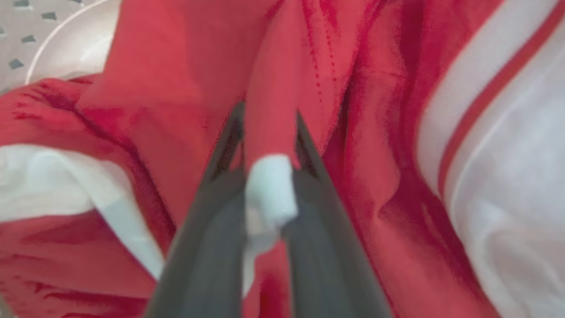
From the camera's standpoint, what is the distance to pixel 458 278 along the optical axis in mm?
139

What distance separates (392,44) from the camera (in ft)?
0.419

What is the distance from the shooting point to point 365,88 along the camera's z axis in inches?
4.92

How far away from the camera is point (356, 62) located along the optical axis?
124 mm

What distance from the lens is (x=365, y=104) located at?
0.125m

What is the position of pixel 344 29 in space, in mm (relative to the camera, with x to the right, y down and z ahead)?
(18, -37, 119)

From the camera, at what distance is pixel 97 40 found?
0.524 ft

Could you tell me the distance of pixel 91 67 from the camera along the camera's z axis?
0.542 feet

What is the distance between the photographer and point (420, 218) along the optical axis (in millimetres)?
138

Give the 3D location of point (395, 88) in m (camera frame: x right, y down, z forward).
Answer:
(0.034, -0.021, 0.127)

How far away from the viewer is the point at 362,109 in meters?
0.125
